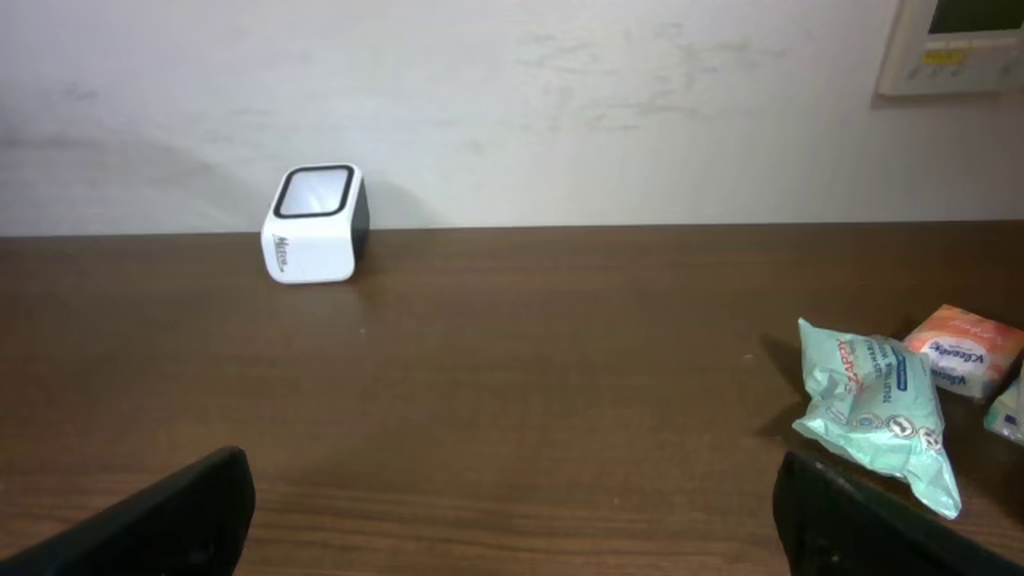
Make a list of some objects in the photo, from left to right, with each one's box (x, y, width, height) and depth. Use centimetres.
1. white wall thermostat: [261, 165, 109, 118], 50.9 cm
2. light green plastic packet: [794, 318, 168, 200], 29.5 cm
3. white wall thermostat: [878, 0, 146, 96], 51.2 cm
4. orange tissue packet: [904, 306, 120, 96], 34.3 cm

